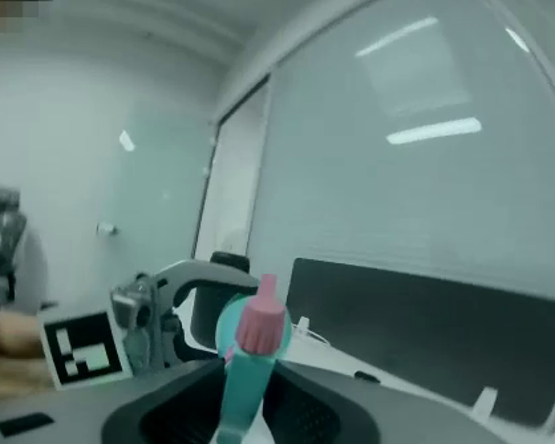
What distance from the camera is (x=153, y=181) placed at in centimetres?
162.6

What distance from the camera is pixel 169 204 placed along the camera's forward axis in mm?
1674

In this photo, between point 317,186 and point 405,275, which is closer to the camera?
point 405,275

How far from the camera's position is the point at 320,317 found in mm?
589

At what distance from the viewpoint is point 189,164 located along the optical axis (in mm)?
1808

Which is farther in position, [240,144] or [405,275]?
[240,144]

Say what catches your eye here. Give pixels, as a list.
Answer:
- pink nozzle (263, 301)

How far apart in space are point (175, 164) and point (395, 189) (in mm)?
1793

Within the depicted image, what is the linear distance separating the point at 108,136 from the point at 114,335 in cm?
214.6

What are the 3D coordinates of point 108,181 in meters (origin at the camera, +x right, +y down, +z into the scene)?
(-1.464, -0.429, 1.418)

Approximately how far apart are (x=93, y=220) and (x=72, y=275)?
541 millimetres

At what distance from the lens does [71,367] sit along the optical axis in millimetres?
74

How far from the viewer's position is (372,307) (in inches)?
19.43

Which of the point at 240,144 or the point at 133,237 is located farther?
the point at 240,144

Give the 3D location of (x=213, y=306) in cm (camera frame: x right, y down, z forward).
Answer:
(-13.3, 17.5, 37.8)

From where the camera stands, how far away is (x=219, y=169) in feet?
6.219

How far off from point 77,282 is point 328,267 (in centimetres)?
198.9

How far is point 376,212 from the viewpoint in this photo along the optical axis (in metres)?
0.609
